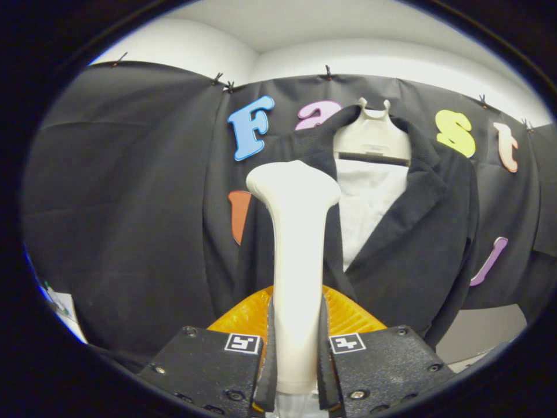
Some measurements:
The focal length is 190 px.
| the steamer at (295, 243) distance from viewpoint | 11.7 centimetres |
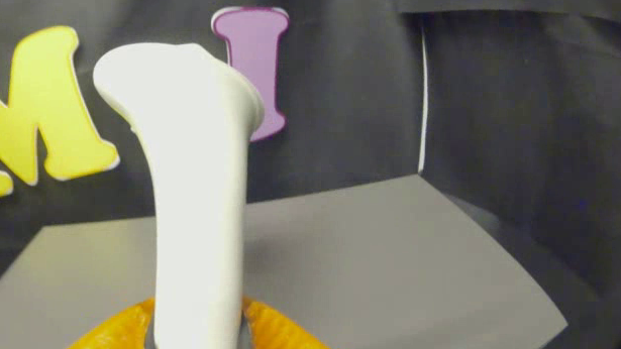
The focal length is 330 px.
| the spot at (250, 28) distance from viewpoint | 48.6 centimetres |
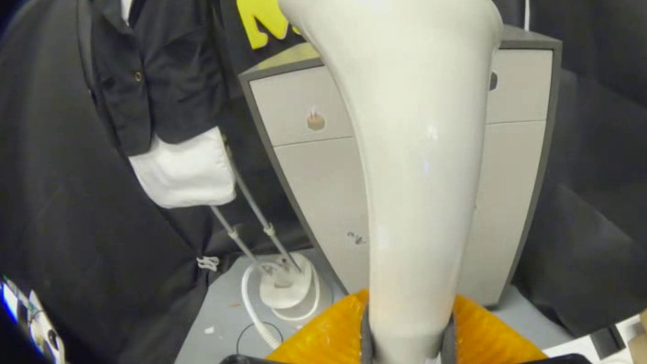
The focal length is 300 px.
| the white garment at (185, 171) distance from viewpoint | 60.1 centimetres |
